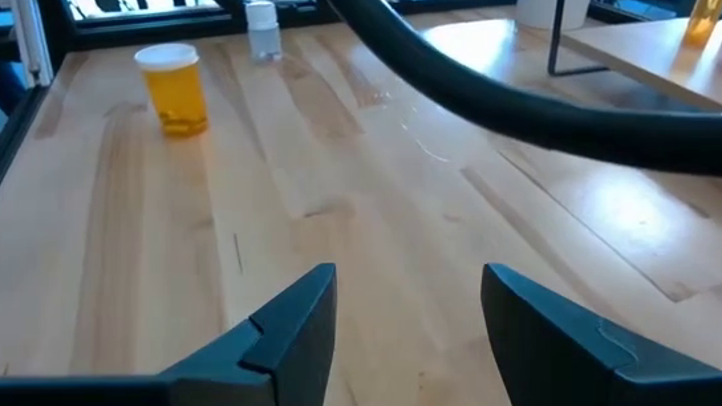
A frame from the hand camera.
nearer to lens (the point at (701, 1) / the point at (498, 222)): point at (498, 222)
distance the point at (304, 19) to the point at (669, 211) (cm): 54.2
the point at (485, 133) depth (cm): 38.1
depth of the point at (669, 211) (cm): 29.2
